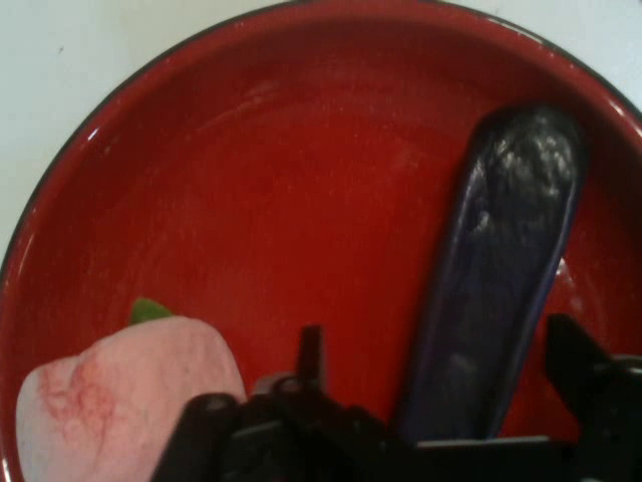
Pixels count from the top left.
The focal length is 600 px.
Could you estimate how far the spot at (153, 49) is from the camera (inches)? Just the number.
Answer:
11
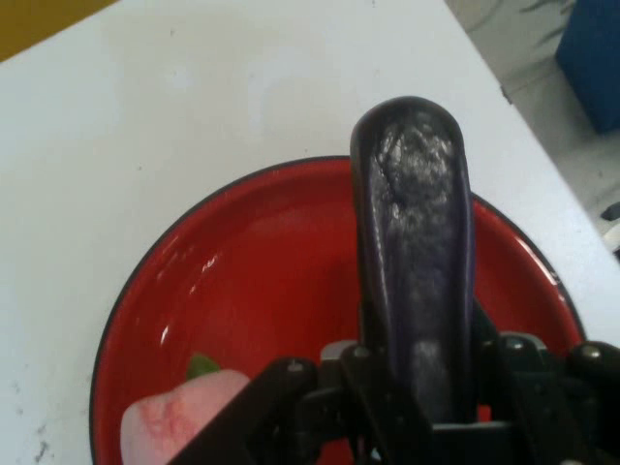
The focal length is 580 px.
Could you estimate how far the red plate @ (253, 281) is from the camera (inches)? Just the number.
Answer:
13
